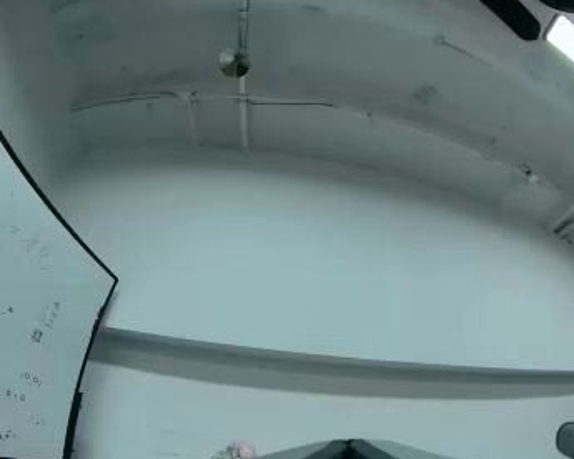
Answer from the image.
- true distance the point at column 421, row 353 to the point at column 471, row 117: 1.79 m
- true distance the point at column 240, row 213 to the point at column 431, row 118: 1.55 m
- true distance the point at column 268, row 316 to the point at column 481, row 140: 2.10 m
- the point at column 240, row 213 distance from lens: 1.56 m
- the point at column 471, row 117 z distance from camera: 1.63 m
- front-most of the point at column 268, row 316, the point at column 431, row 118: the point at column 268, row 316
